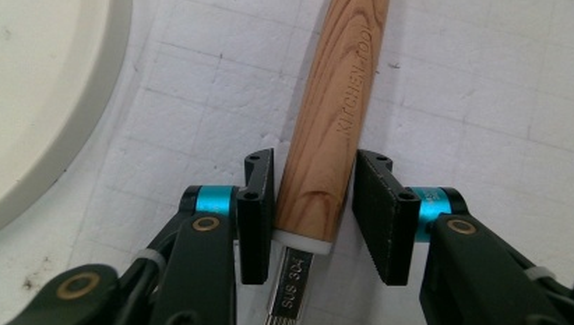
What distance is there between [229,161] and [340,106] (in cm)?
4.4

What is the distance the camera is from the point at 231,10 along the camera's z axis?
0.117 metres

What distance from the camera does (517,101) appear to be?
0.113 m

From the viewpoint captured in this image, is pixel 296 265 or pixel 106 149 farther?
pixel 106 149

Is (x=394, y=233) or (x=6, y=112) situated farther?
(x=6, y=112)

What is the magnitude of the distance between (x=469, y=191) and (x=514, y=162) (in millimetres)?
20

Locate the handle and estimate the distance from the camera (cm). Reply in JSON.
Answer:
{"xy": [340, 98], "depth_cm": 9.3}

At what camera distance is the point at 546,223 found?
0.355ft

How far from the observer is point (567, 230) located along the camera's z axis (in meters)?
0.108

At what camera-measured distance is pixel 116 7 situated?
10.9 cm

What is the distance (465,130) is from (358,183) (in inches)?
2.06

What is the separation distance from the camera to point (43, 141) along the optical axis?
0.330 ft

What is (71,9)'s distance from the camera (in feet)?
0.347

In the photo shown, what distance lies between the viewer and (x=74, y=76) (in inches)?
4.06

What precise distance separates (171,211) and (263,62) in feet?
0.213

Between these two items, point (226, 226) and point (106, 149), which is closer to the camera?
point (226, 226)

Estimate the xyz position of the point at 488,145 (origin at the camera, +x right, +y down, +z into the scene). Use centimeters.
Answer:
(7.4, -0.6, 11.1)

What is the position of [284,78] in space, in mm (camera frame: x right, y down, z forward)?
(-1, -31, 114)
